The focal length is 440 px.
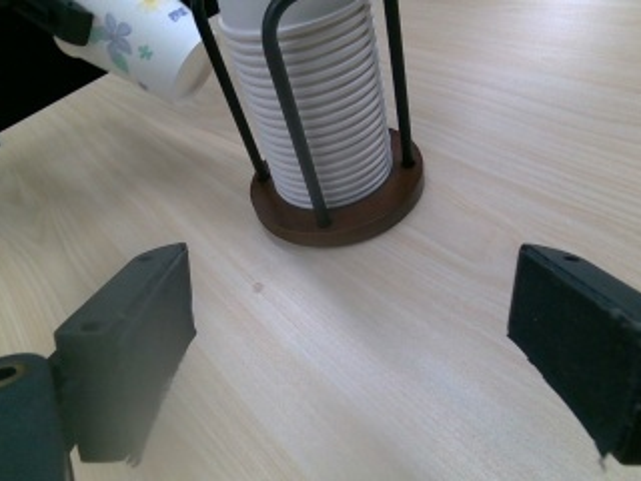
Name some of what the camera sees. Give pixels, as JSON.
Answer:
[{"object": "wire holder", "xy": [341, 213]}]

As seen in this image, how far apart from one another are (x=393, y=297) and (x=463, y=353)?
4.2 centimetres

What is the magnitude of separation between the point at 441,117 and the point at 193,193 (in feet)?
0.591

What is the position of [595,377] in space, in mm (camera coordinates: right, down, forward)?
(46, 23, 74)

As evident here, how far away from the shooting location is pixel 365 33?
0.635 feet

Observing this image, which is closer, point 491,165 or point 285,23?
point 285,23

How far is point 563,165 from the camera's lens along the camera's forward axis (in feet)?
0.804

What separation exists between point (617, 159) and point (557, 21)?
17.9cm

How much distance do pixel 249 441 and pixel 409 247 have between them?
121 millimetres

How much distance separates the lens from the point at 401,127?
0.781ft

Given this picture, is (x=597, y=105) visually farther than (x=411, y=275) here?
Yes

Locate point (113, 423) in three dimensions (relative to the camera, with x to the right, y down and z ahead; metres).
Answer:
(-0.032, 0.028, 0.066)

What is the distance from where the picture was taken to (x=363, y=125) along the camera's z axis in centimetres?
21.6

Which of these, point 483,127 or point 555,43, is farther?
point 555,43

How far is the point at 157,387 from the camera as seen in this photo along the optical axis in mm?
77

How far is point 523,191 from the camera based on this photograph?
0.781ft

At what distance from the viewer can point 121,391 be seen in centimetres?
6.5

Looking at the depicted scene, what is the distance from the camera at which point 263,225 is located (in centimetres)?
26.5
